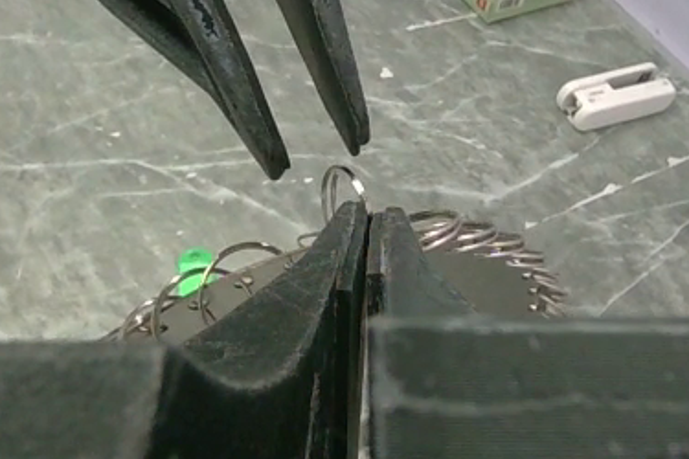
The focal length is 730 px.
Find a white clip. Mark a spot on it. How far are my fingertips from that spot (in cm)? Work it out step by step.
Where the fingertips would meet: pixel (386, 212), depth: about 14.9 cm
White clip: pixel (627, 94), depth: about 60.7 cm
Forward = object depth - fingertip depth = 60.7 - 14.9 = 45.8 cm
Right of the fingertips: about 19.3 cm
Down from the fingertips: about -4.7 cm
Straight-line distance = sqrt(forward^2 + right^2 + down^2) = sqrt(45.8^2 + 19.3^2 + (-4.7)^2) = 49.9 cm
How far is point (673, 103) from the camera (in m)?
0.65
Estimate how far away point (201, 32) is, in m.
0.14
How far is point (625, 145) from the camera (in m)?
0.61
